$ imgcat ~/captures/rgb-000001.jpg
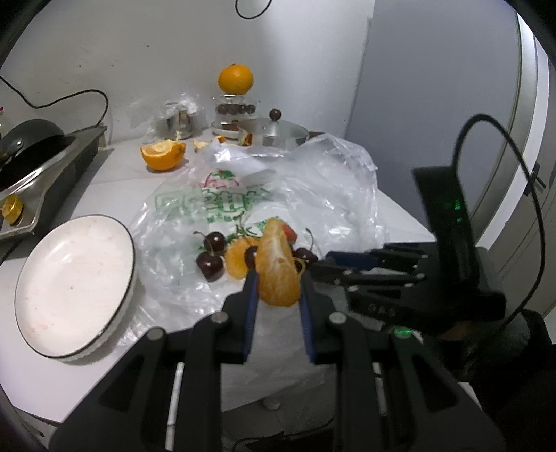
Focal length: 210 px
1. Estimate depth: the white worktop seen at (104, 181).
Approximately 31.9 cm.
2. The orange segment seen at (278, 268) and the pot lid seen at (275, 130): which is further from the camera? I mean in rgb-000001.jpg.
The pot lid is farther.
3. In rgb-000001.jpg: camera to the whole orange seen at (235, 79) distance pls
44.3 cm from the camera.
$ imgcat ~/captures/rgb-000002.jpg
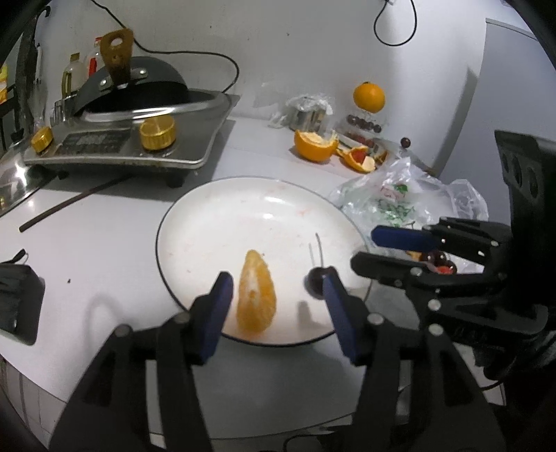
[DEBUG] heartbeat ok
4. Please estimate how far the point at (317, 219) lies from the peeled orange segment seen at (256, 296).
Looks like 13.4 cm.
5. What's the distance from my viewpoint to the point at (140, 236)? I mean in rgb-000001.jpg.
21.5 cm from the camera.
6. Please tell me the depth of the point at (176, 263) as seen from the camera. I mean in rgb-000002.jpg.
The point at (176, 263) sits about 15.3 cm away.
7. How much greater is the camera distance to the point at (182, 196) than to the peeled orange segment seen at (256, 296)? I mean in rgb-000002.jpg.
by 5.9 cm
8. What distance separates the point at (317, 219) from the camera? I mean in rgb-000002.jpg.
Roughly 23.6 cm.
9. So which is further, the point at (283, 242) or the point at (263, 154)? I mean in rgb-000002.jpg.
I'd go with the point at (263, 154).
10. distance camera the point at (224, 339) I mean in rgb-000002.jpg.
13.3 cm from the camera.
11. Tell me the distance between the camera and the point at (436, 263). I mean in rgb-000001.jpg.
It's about 13.6 cm away.
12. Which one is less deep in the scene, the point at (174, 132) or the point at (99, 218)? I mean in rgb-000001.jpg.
The point at (99, 218) is closer.
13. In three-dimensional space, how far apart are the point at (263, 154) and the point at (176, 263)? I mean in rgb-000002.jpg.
approx 29.5 cm
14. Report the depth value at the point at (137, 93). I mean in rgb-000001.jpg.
44.2 cm, roughly.
